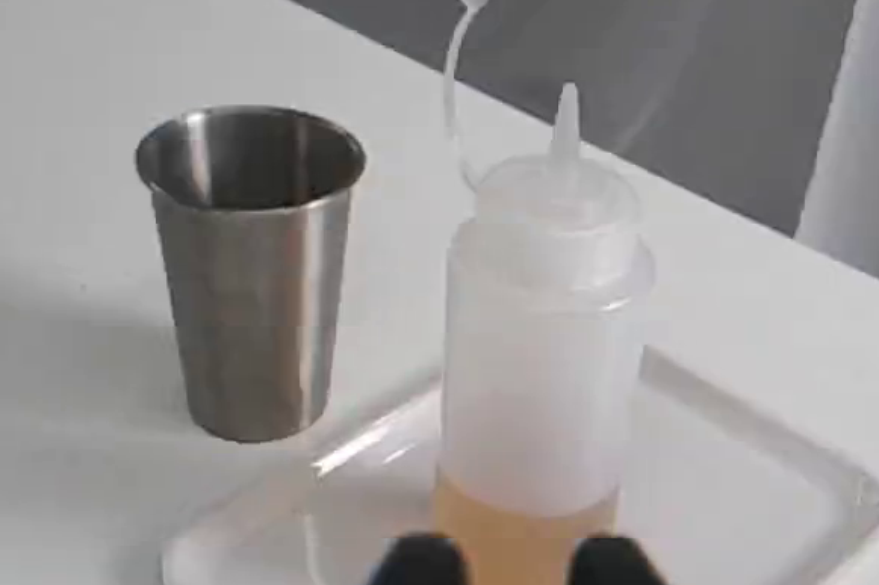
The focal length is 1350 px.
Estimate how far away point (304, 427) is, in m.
0.586
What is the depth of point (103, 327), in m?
0.635
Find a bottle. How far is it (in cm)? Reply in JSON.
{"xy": [552, 269], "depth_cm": 42.7}
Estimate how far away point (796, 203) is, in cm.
150.1
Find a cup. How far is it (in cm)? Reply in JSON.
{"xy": [250, 167], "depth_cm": 56.9}
